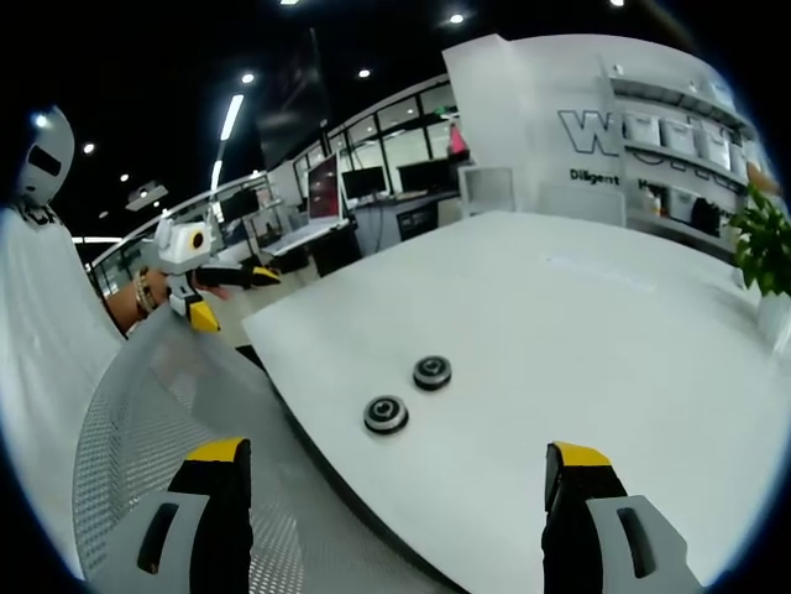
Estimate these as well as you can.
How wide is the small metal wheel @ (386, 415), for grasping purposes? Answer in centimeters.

The small metal wheel @ (386, 415) is approximately 4.3 cm in width.

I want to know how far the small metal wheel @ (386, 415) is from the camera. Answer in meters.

The depth of the small metal wheel @ (386, 415) is 0.240 m.

